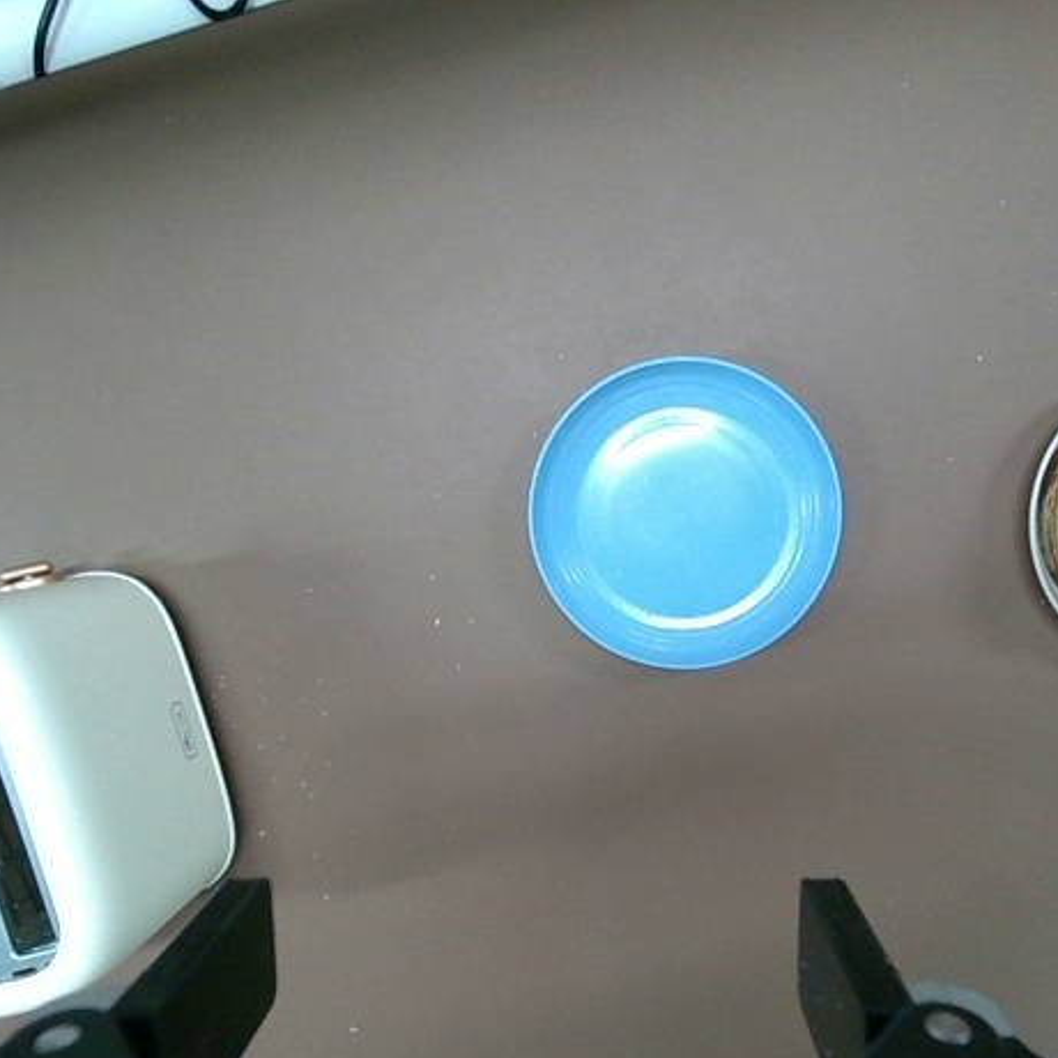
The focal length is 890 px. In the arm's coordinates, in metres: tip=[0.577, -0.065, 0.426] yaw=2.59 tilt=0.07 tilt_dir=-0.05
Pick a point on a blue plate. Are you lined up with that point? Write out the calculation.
Blue plate: pixel (684, 502)
Where the gripper would land: (622, 574)
Error right in the image ≈ 0.041 m
Error up in the image ≈ 0.046 m
Image right, in the arm's axes = (cos(yaw), sin(yaw)) = (cos(2.59), sin(2.59)) = (-0.852, 0.524)
Image up, in the arm's axes = (-sin(yaw), cos(yaw)) = (-0.524, -0.852)
Move = error right × image right + error up × image up = 0.041 × (-0.852, 0.524) + 0.046 × (-0.524, -0.852) = (-0.059, -0.018) m
Target = tip + move = (0.577, -0.065) + (-0.059, -0.018) = (0.518, -0.083) m
Distance to move = √((-0.059)² + (-0.018)²) = 0.062 m
Lined up (within 0.02 m)? 0.062 ≥ 0.02, so no
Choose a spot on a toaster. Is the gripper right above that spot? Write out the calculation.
Toaster: pixel (44, 815)
Where the gripper would land: (622, 574)
Error right in the image ≈ -0.295 m
Error up in the image ≈ -0.102 m
Image right, in the arm's axes = (cos(yaw), sin(yaw)) = (cos(2.59), sin(2.59)) = (-0.852, 0.524)
Image up, in the arm's axes = (-sin(yaw), cos(yaw)) = (-0.524, -0.852)
Move = error right × image right + error up × image up = -0.295 × (-0.852, 0.524) + (-0.102) × (-0.524, -0.852) = (0.305, -0.068) m
Target = tip + move = (0.577, -0.065) + (0.305, -0.068) = (0.882, -0.133) m
Distance to move = √(0.305² + (-0.068)²) = 0.312 m
Lined up (within 0.02 m)? 0.312 ≥ 0.02, so no
